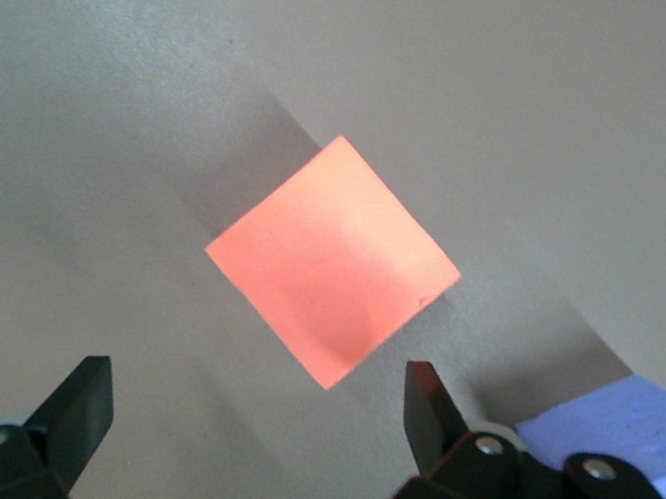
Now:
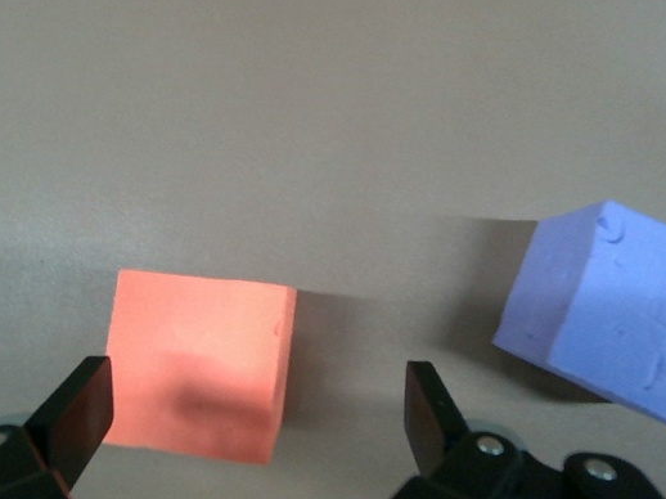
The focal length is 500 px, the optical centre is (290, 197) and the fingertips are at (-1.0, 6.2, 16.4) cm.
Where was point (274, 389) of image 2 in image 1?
[383, 339]
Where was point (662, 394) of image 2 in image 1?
out of view
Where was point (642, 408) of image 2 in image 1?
out of view
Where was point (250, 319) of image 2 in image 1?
[410, 272]
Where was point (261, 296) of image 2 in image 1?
[434, 262]
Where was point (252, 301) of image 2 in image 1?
[424, 260]
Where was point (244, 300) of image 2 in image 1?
[419, 252]
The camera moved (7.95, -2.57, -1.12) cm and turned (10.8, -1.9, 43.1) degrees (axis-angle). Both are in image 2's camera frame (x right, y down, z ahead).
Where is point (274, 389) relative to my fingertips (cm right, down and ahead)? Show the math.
Same point in image 1: (383, 339)
Lens distortion: small
With the camera's turn undone = (383, 339) rotated by (-10.8, 1.9, -43.1) degrees = (517, 322)
Disparity in x = 517 - 274 = 243 px
Pixels from centre = 517 - 290 = 227 px
Depth = (focal length · move right - pixels from centre · move ahead) / disparity = (500 · 7.95 - 227 · (-1.12)) / 243 = (3975 - (-254.24)) / 243 = 4229.24 / 243 = 17.4 cm
Right of the camera = (x - centre x) · depth / focal length = (274 - 290) · 17.4 / 500 = -0.6 cm
Down from the camera = (y - centre y) · depth / focal length = (389 - 197) · 17.4 / 500 = 6.7 cm
Offset = (right, down, depth) - fingertips = (-0.6, 6.7, 17.4) - (-1.0, 6.2, 16.4) = (0.4, 0.5, 1.0) cm
Is that point where the fingertips would close? maybe
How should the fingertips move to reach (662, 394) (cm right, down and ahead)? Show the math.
Same point in image 1: out of view, so can't triangulate
Depth by eye ≈ 16.0 cm
Right of the camera = (x - centre x) · depth / focal length = (662 - 290) · 16.0 / 500 = 11.9 cm
Down from the camera = (y - centre y) · depth / focal length = (394 - 197) · 16.0 / 500 = 6.3 cm
Offset = (right, down, depth) - fingertips = (11.9, 6.3, 16.0) - (-1.0, 6.2, 16.4) = (12.9, 0.1, -0.4) cm
Is that point where the fingertips would close? no
